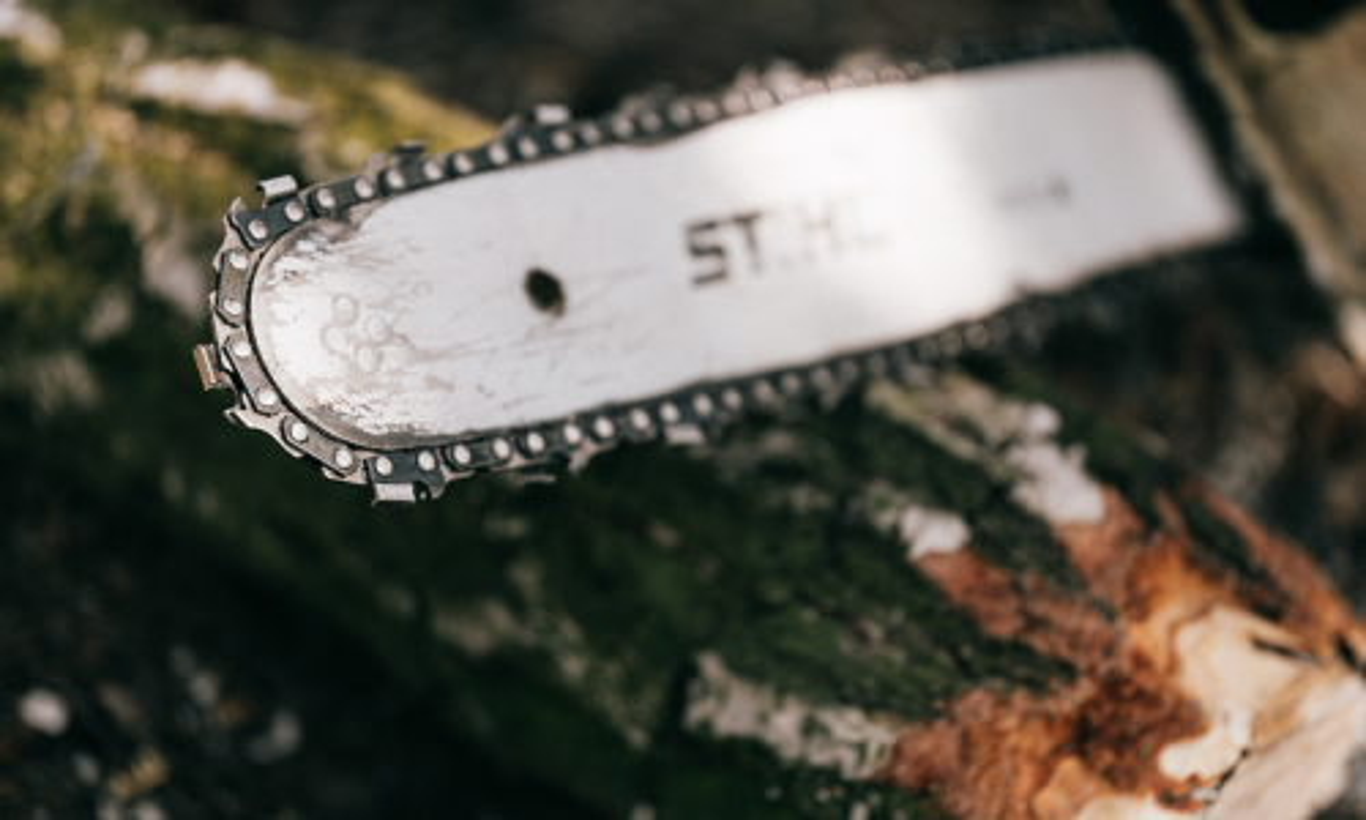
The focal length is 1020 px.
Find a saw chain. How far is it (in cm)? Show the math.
Position in the image: (695, 258)
Edges: (195, 356), (1211, 159)
Size in the image = √((1211 - 195)² + (356 - 159)²) = 1035 px
True size ≈ 27.0 cm
Distance = focal length × true size / size in the image = 1020 × 27.0 / 1035 = 26.6 cm
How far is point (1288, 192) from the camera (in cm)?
36.8
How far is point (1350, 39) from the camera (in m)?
0.337
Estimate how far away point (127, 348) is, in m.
0.333
